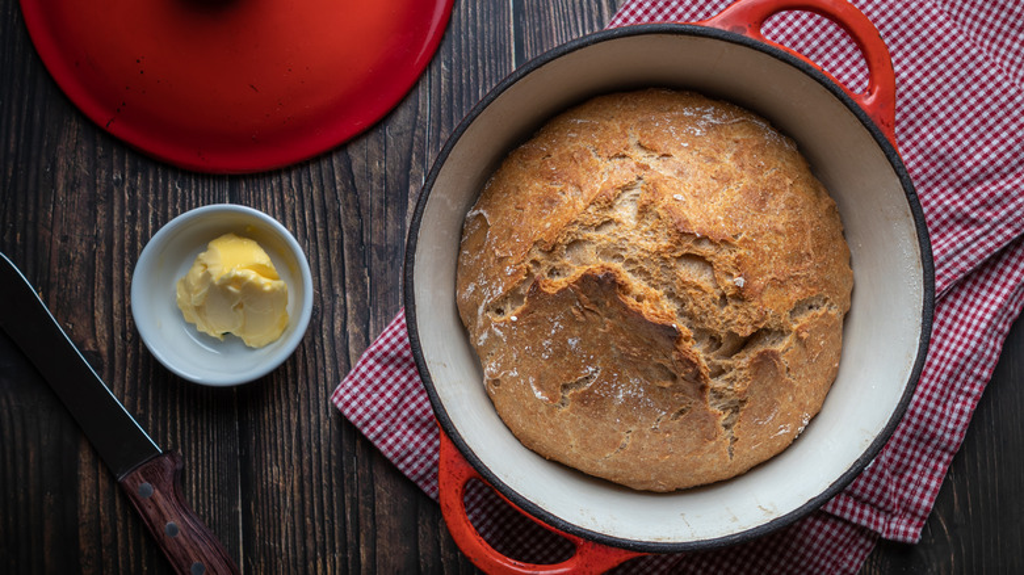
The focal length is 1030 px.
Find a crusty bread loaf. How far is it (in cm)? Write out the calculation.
Pixel: (654, 290)
Opposite edges: (599, 97), (709, 479)
Apparent span = sqrt((709 - 599)^2 + (479 - 97)^2) = 398 px
Physical span ≈ 17.4 cm
Depth = focal length * physical span / apparent span = 1030 * 17.4 / 398 = 45.0 cm
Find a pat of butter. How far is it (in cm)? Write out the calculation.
Pixel: (235, 292)
Opposite edges: (196, 257), (282, 332)
Apparent span = sqrt((282 - 196)^2 + (332 - 257)^2) = 114 px
Physical span ≈ 5.7 cm
Depth = focal length * physical span / apparent span = 1030 * 5.7 / 114 = 51.5 cm
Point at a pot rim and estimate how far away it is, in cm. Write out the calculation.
Pixel: (923, 263)
Opposite edges: (529, 511), (813, 66)
Apparent span = sqrt((813 - 529)^2 + (511 - 66)^2) = 528 px
Physical span ≈ 22.5 cm
Depth = focal length * physical span / apparent span = 1030 * 22.5 / 528 = 43.9 cm
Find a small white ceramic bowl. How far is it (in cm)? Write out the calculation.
Pixel: (185, 335)
Opposite edges: (180, 376), (252, 209)
Apparent span = sqrt((252 - 180)^2 + (376 - 209)^2) = 182 px
Physical span ≈ 9.4 cm
Depth = focal length * physical span / apparent span = 1030 * 9.4 / 182 = 53.2 cm
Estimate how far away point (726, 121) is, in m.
0.476
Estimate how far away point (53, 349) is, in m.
0.529
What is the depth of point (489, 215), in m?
0.475
